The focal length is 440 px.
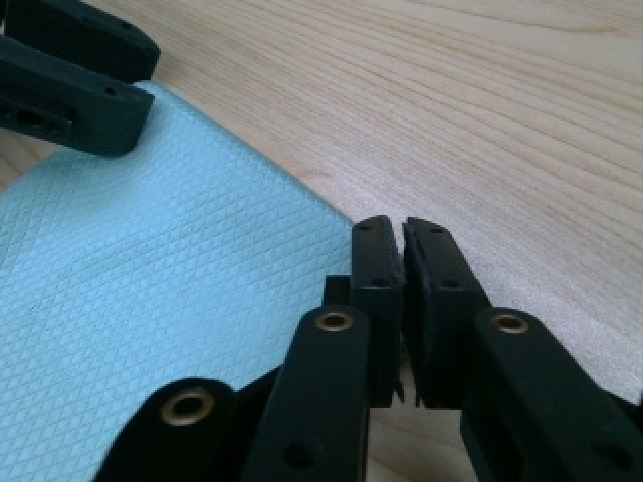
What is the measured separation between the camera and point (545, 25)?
142mm

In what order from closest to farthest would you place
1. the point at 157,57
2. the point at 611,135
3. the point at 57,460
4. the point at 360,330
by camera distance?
the point at 360,330
the point at 57,460
the point at 611,135
the point at 157,57

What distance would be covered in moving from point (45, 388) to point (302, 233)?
0.07 m

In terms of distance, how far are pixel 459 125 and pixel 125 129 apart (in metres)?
0.10

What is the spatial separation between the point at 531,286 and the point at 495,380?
0.06 meters

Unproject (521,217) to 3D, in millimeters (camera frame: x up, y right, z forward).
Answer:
(6, 54, 114)

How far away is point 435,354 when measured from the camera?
0.07 m

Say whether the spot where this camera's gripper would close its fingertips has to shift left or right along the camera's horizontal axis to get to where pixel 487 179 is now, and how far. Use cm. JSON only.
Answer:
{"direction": "right", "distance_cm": 2.8}

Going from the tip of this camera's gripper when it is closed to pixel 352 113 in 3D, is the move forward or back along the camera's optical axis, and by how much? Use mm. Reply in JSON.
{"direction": "forward", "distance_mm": 29}

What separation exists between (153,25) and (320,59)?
2.90 inches

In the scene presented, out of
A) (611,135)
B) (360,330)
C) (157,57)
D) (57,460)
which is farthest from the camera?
(157,57)

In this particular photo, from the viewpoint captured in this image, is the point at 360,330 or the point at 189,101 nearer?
the point at 360,330

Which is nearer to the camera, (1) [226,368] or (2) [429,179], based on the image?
(1) [226,368]

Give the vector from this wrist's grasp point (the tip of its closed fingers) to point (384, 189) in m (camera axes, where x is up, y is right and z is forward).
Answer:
(0.021, -0.001, 0.014)

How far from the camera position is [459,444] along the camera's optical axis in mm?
94

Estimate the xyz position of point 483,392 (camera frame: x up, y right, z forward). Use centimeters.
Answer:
(-2.4, 2.5, 6.5)

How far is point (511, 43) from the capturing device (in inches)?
5.55

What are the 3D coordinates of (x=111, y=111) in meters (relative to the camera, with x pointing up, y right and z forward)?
(0.035, -0.055, 0.121)

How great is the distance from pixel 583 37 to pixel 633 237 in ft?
0.24

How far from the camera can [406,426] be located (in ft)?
0.32

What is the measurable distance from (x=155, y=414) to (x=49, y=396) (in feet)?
0.22

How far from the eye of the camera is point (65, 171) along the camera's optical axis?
0.476ft

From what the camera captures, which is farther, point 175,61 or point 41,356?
point 175,61

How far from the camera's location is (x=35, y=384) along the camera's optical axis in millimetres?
116

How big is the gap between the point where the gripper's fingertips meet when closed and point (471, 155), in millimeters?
43

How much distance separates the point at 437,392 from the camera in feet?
0.25

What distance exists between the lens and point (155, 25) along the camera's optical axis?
0.585 ft
